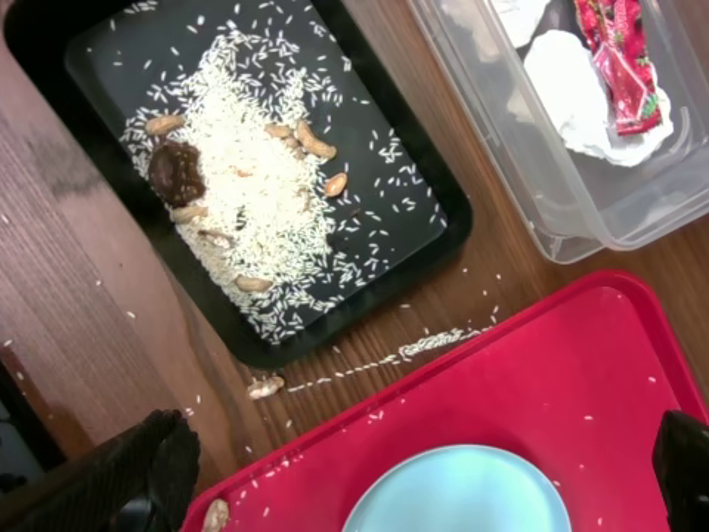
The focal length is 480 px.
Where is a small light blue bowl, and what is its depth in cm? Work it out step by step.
Position in the image: (466, 488)
Opposite edges: (370, 488), (554, 488)
Size in pixels = 554 − 370 = 184 px
Real size ≈ 15.0 cm
Distance = focal length × real size / size in pixels = 480 × 15.0 / 184 = 39.1 cm
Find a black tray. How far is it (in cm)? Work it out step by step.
Position in the image: (56, 28)
Opposite edges: (127, 206), (361, 36)
Size in pixels = √((361 − 127)² + (206 − 36)²) = 289 px
Real size ≈ 19.4 cm
Distance = focal length × real size / size in pixels = 480 × 19.4 / 289 = 32.2 cm
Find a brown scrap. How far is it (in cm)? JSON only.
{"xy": [315, 147], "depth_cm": 34.5}
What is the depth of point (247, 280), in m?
0.34
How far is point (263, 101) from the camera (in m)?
0.34
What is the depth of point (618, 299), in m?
0.39
